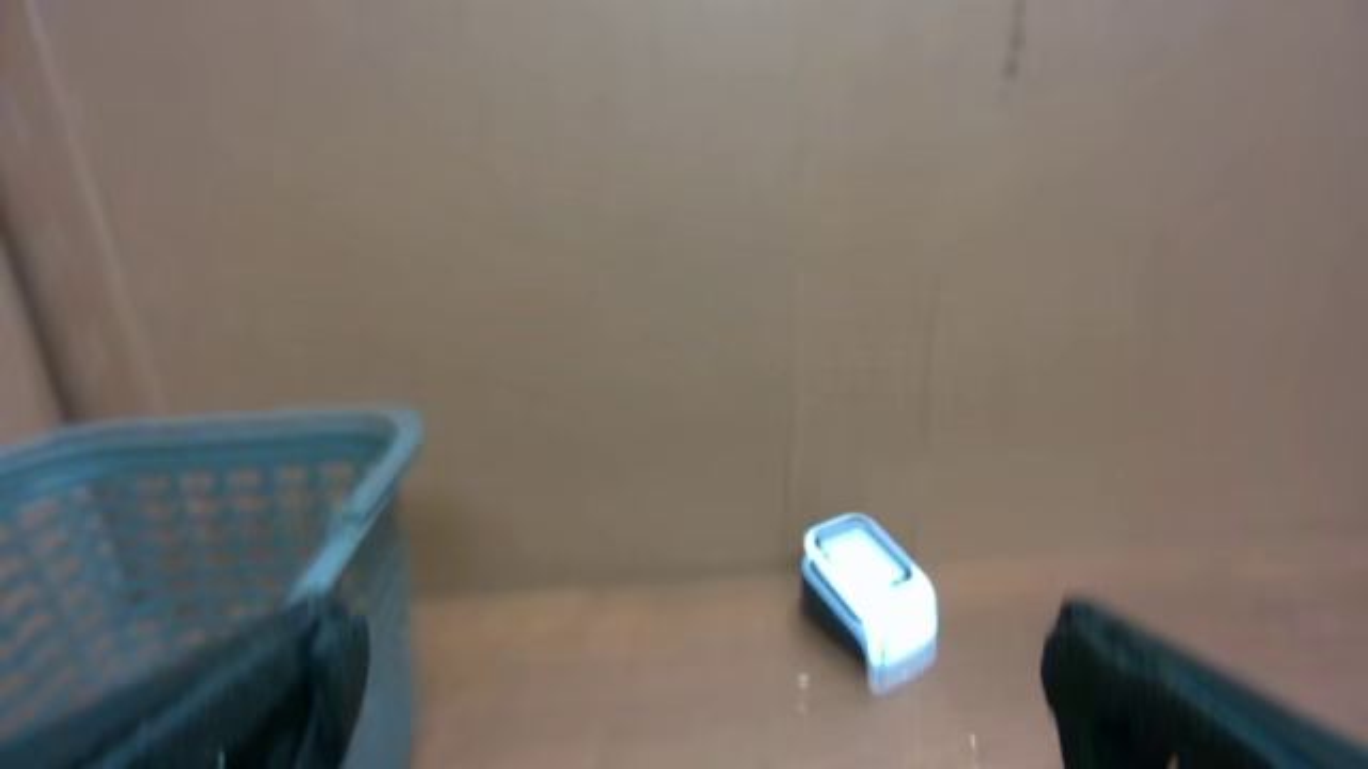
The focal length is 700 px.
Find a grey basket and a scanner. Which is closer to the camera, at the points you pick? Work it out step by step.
Grey basket: pixel (193, 537), depth ≈ 53.1 cm
Scanner: pixel (871, 605), depth ≈ 62.7 cm
Depths: 53.1 < 62.7
Answer: grey basket
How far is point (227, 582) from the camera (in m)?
0.542
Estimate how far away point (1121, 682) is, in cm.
7.7
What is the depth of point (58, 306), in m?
0.639
